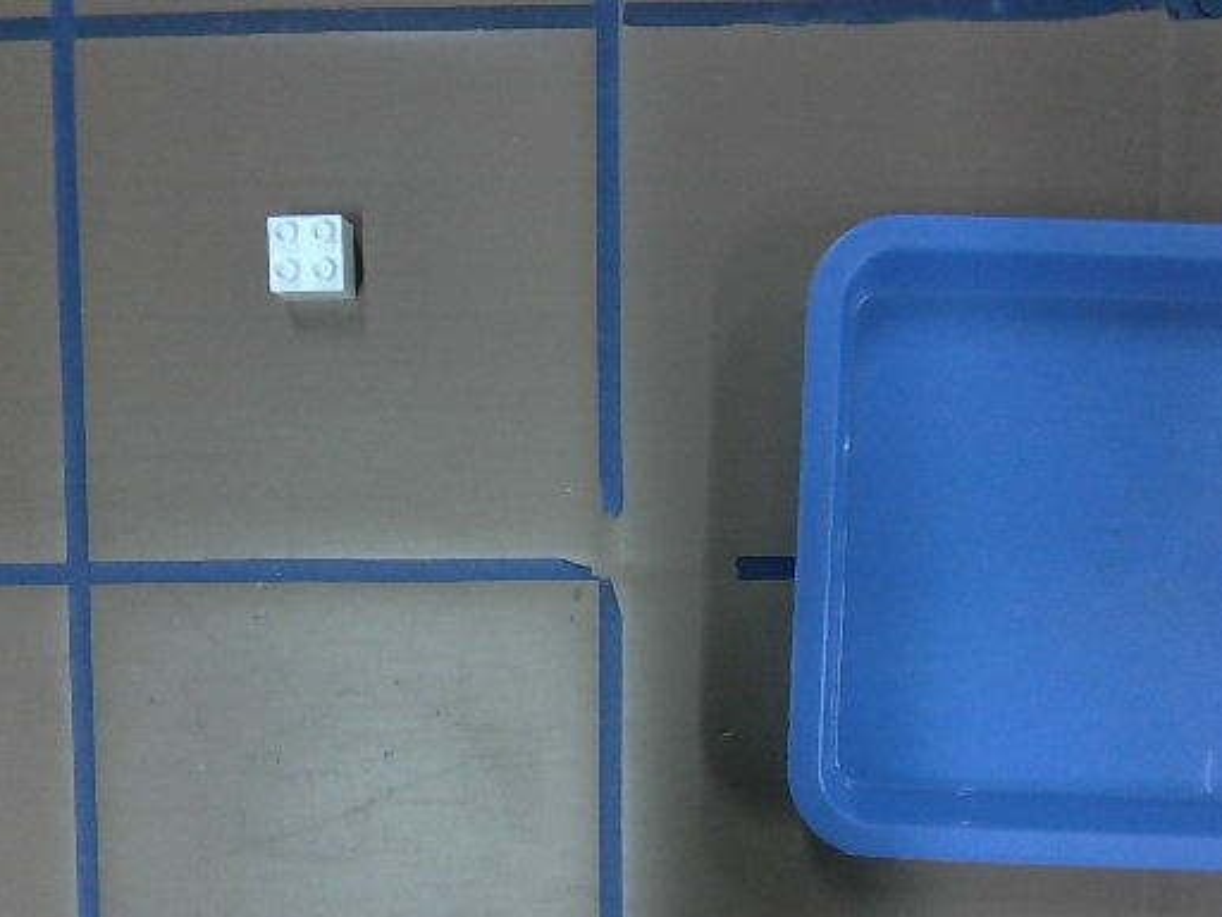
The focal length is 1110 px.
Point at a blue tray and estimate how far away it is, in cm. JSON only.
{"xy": [1082, 579], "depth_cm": 48.5}
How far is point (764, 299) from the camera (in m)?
0.484
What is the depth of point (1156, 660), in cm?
48.6
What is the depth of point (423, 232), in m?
0.488
